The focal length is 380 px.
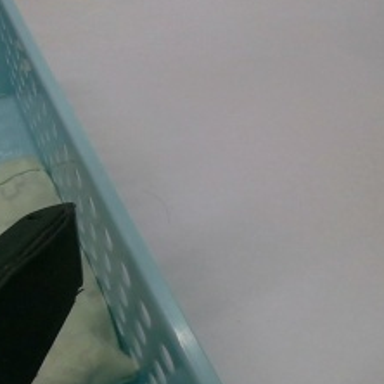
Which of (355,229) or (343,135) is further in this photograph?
(343,135)

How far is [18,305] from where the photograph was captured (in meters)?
0.067

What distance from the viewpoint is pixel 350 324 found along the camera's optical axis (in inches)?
7.78

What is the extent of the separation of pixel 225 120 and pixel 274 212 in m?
0.088

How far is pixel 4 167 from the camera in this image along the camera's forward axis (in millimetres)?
205

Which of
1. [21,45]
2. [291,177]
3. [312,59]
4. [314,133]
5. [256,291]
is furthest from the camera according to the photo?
[312,59]

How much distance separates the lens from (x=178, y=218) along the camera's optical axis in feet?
0.740

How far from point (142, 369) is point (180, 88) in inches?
8.66

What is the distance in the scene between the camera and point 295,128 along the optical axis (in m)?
0.292

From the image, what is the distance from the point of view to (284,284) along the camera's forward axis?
0.681 ft

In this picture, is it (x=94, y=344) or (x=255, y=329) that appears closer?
(x=94, y=344)

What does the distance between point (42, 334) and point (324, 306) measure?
0.166m

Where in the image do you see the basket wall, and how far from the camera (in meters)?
(101, 248), 0.148 meters

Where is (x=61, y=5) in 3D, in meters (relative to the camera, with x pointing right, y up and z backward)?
(-0.121, 0.174, -0.355)

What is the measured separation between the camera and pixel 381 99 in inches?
13.20

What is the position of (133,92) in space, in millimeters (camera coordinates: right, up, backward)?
(-44, 77, -292)

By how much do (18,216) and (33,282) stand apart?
0.131 metres

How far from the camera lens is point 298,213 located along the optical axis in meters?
0.240
